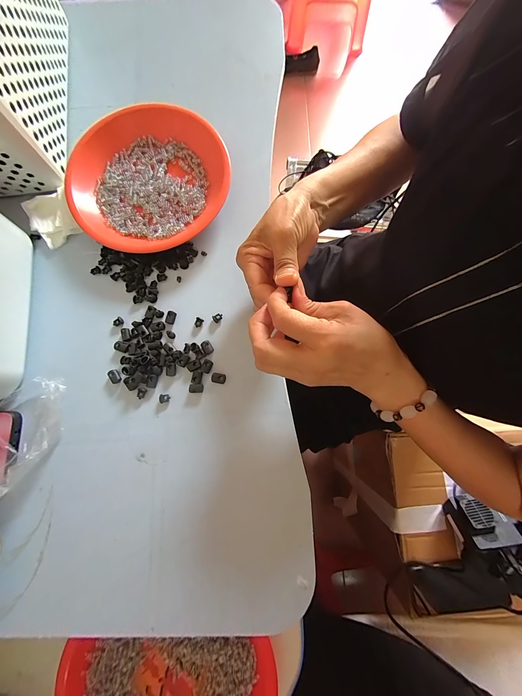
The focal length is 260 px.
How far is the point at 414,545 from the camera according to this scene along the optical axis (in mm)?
477

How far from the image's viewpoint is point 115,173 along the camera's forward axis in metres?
0.339

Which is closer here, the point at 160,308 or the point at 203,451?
the point at 203,451

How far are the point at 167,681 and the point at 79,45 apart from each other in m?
0.811

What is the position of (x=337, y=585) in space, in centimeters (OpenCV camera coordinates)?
(25.0, 77.5, 86.4)

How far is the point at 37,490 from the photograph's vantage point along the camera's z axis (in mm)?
275

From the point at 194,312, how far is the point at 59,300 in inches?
6.51

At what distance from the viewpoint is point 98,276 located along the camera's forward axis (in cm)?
32.4

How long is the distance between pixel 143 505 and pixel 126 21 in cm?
65.0

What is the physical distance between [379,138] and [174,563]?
0.499 meters

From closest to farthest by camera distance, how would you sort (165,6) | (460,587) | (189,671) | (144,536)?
(144,536) → (189,671) → (165,6) → (460,587)

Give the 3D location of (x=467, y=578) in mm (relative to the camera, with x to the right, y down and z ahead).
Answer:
(359, 400, 459)

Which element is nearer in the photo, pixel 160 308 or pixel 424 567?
pixel 160 308

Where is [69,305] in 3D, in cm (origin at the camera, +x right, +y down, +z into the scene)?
(-22.9, -5.0, 31.6)

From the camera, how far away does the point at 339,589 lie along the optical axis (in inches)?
33.38

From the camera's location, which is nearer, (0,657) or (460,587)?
(0,657)

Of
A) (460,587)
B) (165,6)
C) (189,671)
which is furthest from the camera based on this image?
(460,587)

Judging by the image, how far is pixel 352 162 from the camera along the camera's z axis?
0.292 metres

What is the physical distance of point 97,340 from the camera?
1.018 ft

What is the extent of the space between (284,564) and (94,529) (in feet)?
0.627

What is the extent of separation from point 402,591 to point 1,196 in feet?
2.804

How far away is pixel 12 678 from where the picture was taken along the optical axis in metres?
0.299

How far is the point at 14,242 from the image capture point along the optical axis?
0.304 m
